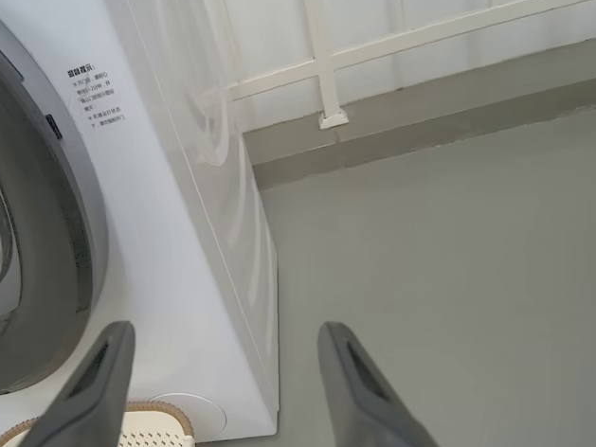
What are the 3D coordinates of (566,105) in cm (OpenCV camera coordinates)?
(61.4, -26.7, 125.2)

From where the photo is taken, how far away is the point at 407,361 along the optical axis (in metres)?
0.707

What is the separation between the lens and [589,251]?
32.94 inches

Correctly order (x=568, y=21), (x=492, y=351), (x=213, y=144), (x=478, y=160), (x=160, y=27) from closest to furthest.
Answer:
(x=160, y=27), (x=213, y=144), (x=492, y=351), (x=478, y=160), (x=568, y=21)

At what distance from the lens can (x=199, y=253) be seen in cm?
44.3

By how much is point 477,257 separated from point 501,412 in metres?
0.335

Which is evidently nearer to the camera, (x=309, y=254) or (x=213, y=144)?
(x=213, y=144)

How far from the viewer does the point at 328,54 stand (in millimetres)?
1323

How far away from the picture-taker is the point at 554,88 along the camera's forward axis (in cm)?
123.4

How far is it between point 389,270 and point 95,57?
2.221 ft

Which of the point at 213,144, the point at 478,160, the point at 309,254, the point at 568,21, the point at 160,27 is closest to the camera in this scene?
the point at 160,27

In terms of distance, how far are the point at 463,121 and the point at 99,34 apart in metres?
1.068

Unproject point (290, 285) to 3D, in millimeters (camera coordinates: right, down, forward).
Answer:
(-17, 123, 927)

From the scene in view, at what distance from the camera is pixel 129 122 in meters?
0.376

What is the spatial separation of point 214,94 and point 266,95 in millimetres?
804

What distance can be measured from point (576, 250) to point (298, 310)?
46.5 centimetres

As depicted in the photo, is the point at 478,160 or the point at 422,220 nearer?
the point at 422,220

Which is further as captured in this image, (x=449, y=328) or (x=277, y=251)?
(x=277, y=251)

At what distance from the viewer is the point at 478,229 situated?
3.136ft

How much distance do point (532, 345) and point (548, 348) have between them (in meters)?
0.018

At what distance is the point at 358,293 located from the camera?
2.842 ft

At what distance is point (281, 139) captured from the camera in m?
1.398

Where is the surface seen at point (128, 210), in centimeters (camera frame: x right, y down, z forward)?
(-15.6, -1.3, 41.4)
